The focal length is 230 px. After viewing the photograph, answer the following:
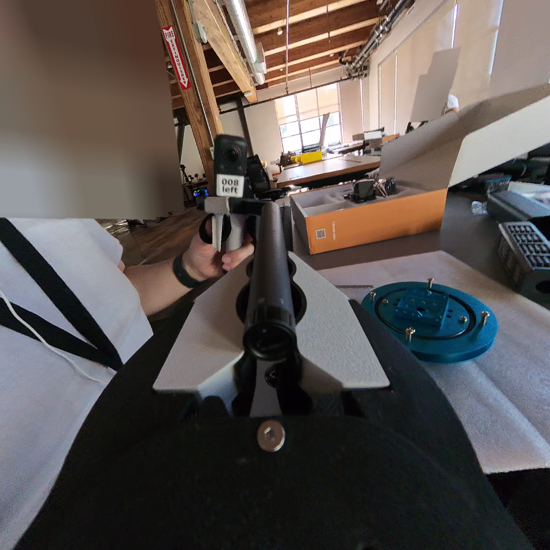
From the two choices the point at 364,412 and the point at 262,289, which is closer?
the point at 364,412

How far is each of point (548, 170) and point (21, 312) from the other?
246.2 centimetres

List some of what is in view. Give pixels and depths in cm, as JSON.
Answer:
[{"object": "black cylindrical power screwdriver", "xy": [271, 285], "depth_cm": 8.4}, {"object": "foam sheet", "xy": [506, 402], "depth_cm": 17.7}, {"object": "open orange box", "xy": [372, 220], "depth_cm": 47.7}, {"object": "white shirt", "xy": [103, 281], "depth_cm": 26.3}, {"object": "grey table", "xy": [464, 241], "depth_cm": 42.9}, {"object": "plate", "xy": [428, 321], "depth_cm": 22.6}]

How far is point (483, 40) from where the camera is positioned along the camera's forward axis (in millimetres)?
3681

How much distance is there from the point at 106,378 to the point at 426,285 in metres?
0.36

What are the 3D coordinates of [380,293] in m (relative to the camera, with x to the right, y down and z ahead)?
(0.131, 0.023, 0.288)

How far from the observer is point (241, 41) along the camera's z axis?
13.223ft

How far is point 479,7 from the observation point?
3.65 metres

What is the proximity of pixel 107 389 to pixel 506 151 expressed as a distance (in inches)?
26.15

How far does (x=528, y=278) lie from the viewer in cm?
26.2

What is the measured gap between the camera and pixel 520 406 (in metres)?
0.17

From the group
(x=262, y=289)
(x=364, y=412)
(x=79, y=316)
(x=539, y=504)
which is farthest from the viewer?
(x=79, y=316)

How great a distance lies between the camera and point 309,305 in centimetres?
9.3

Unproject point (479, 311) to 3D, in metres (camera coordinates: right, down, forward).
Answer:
(0.203, 0.037, 0.229)

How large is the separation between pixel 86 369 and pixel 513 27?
558.3 centimetres

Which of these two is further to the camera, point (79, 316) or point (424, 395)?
point (79, 316)

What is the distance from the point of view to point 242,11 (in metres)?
3.25

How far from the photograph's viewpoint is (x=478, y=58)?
3802 mm
